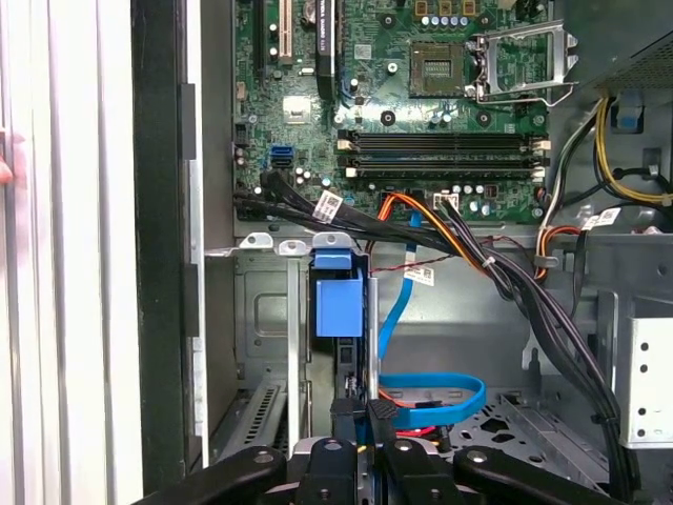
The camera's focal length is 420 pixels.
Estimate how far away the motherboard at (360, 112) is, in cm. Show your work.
Physical size: about 24.7 cm
Endpoints: (235, 112), (547, 112)
Size in the image = 547 - 235 = 312 px
Distance = focal length * physical size / size in the image = 420 * 24.7 / 312 = 33.2 cm
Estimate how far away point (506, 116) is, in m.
0.328
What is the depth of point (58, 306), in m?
0.356
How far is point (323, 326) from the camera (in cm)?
19.2
